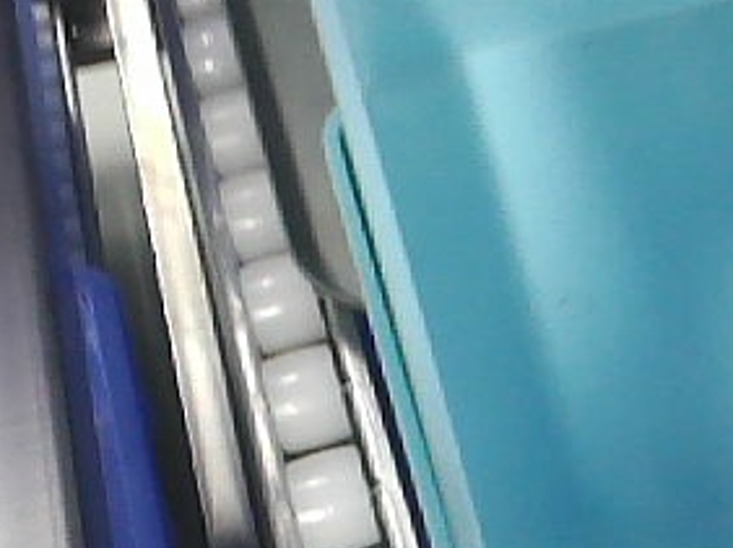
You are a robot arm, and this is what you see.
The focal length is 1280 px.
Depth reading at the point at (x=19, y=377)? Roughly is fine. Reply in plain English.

Around 34 cm.

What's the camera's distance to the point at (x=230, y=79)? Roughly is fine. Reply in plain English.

That's 45 cm.

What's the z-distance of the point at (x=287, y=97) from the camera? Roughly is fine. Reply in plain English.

Estimated at 38 cm.

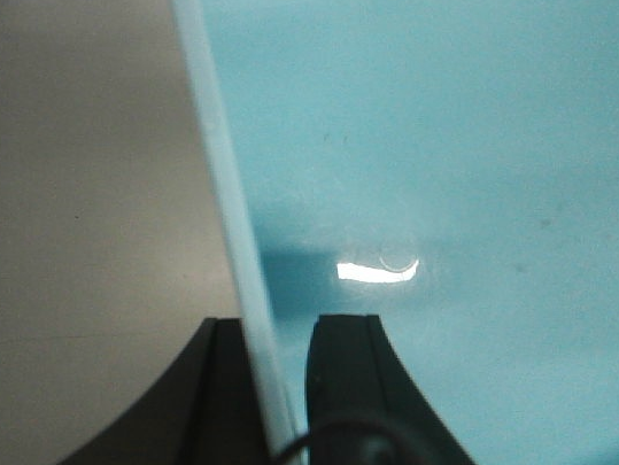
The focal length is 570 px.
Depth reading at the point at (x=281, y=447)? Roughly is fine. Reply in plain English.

Around 8 cm.

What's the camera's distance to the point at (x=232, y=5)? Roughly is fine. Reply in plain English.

That's 16 cm.

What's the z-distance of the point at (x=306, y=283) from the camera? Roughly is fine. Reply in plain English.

Estimated at 17 cm.

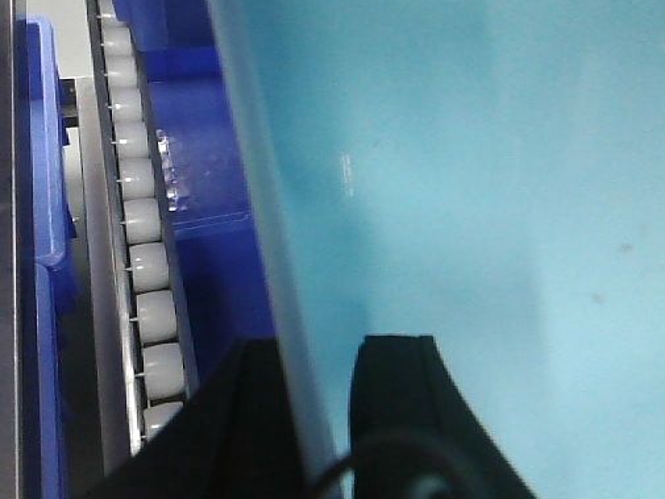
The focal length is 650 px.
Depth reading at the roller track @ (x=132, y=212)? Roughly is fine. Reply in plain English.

Around 45 cm.

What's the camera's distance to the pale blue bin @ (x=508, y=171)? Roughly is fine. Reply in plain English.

That's 18 cm.

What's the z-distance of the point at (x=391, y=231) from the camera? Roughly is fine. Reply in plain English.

Estimated at 17 cm.

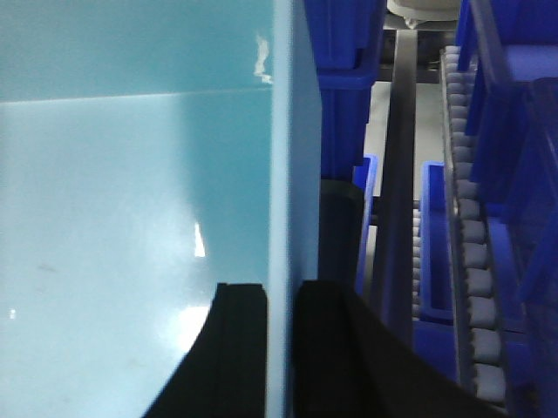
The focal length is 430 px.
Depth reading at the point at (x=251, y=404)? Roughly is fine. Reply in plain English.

Around 7 cm.

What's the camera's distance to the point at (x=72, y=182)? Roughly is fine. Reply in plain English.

That's 23 cm.

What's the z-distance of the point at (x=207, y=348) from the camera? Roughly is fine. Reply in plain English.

Estimated at 8 cm.

